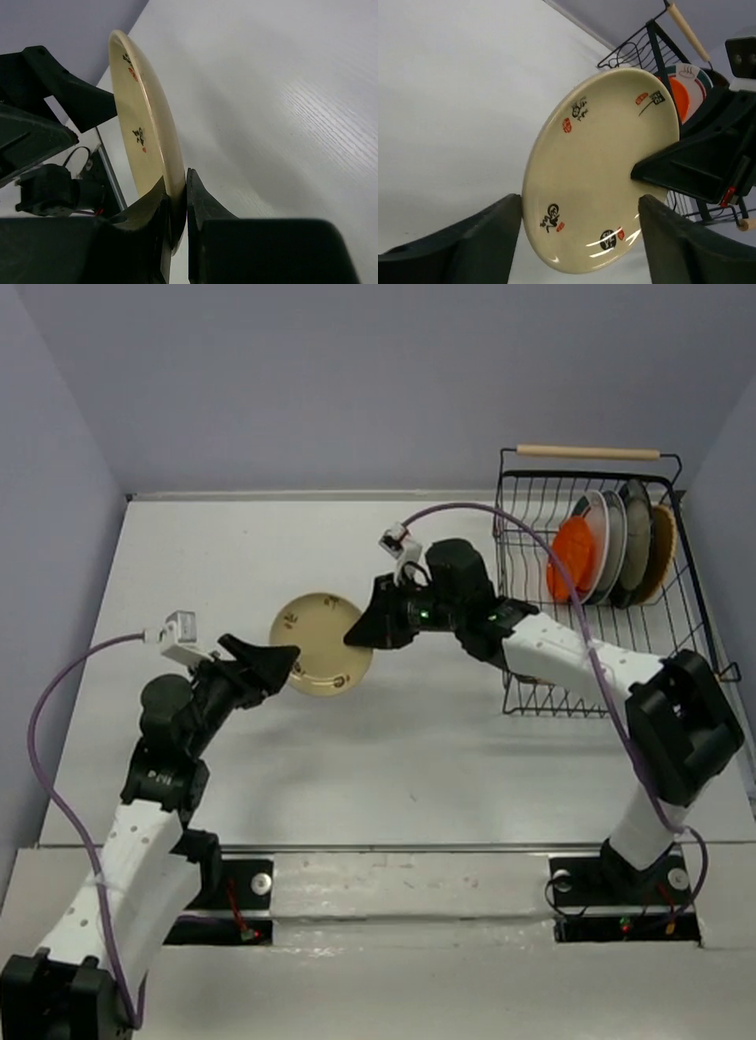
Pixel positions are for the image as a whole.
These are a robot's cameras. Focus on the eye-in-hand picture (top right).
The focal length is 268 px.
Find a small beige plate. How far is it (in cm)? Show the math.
Location: (589, 172)
Edges: (575, 272), (620, 67)
Size in pixels = sqrt((620 - 575)^2 + (272 - 67)^2) = 210 px
Physical size ≈ 13.6 cm
Distance = focal length * physical size / size in pixels = 268 * 13.6 / 210 = 17.4 cm
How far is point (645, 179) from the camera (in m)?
0.224
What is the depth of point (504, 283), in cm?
11.6
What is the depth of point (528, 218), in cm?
14.6
